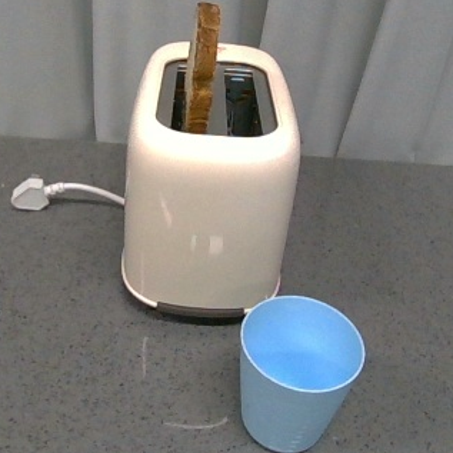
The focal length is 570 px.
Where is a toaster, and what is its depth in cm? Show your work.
Location: (209, 196)
Endpoints: (126, 175), (295, 185)
Size in the image = sqrt((295 - 126)**2 + (185 - 175)**2) = 169 px
Physical size ~ 12.5 cm
Depth = focal length * physical size / size in the image = 570 * 12.5 / 169 = 42.2 cm
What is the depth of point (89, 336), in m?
0.458
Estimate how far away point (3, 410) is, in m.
0.398
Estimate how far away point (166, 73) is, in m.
0.492
